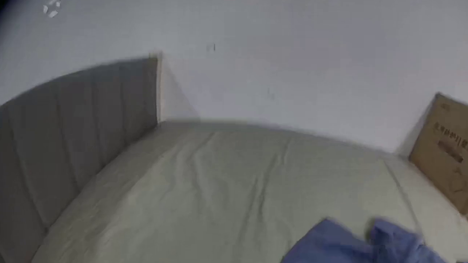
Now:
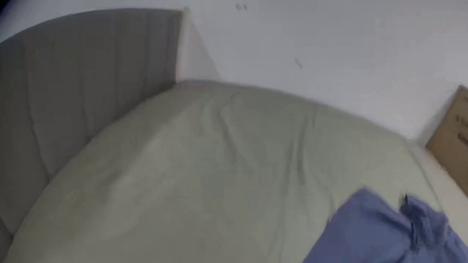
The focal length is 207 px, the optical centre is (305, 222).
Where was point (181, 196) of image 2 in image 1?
[154, 248]
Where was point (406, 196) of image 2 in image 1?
[373, 221]
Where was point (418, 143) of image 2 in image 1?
[400, 156]
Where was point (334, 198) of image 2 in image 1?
[292, 236]
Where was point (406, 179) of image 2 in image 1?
[378, 201]
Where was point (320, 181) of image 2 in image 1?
[280, 220]
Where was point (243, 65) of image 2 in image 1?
[218, 102]
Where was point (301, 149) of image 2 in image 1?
[266, 188]
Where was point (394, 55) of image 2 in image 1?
[363, 72]
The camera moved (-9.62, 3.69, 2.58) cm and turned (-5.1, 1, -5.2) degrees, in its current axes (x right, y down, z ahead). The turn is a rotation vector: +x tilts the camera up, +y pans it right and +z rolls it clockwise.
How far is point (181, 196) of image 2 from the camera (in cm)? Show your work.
Same point in image 1: (154, 248)
Lens distortion: too large to triangulate
Depth ≈ 29.8 cm
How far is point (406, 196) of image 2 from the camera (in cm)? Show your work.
Same point in image 1: (373, 221)
Lens distortion: too large to triangulate
Depth ≈ 52.5 cm
